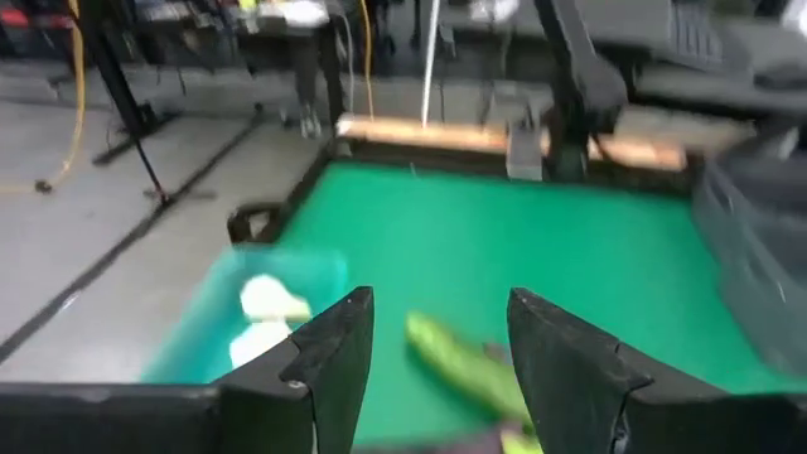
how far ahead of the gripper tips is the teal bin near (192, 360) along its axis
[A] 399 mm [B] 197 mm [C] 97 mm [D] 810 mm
[B]

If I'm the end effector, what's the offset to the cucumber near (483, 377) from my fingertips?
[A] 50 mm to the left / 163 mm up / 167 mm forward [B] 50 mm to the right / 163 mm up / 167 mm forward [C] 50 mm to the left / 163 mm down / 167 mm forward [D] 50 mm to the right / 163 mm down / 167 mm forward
[D]

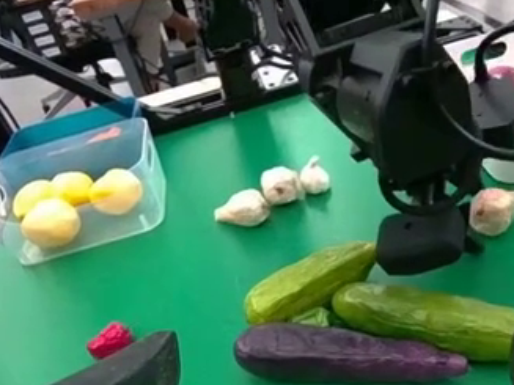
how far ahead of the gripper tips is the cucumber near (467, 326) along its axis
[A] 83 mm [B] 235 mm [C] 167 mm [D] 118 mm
[B]

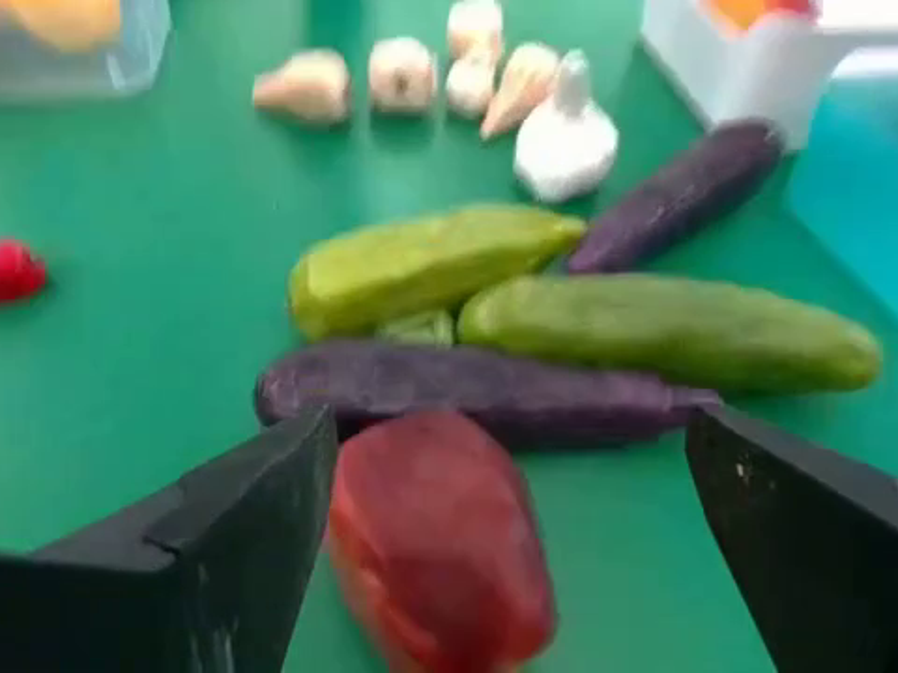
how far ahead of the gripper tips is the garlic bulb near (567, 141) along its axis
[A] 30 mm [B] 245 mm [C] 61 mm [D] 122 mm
[B]

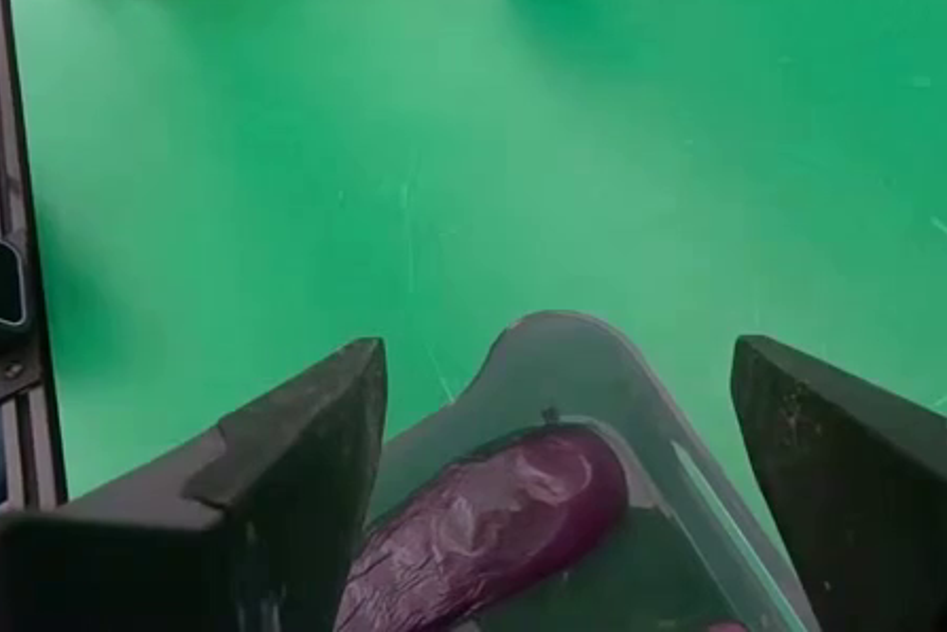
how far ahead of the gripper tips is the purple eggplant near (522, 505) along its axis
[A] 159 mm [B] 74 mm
[B]

